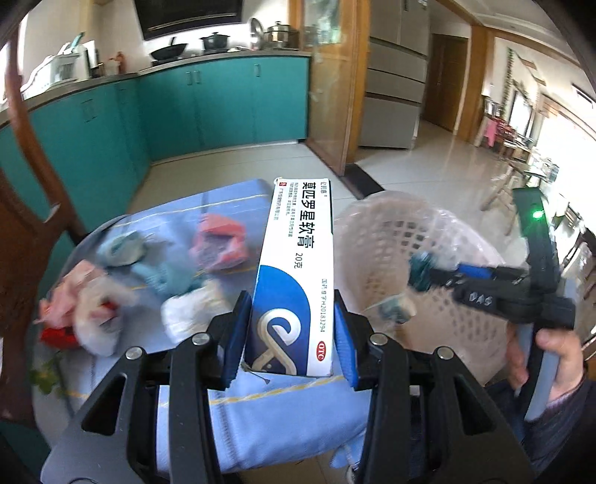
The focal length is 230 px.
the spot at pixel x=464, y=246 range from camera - 29cm
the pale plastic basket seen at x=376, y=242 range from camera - 34cm
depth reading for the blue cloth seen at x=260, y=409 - 16cm
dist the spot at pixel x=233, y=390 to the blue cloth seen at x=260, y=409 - 3cm
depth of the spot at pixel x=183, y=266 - 28cm
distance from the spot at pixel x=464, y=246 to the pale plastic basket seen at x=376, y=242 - 15cm
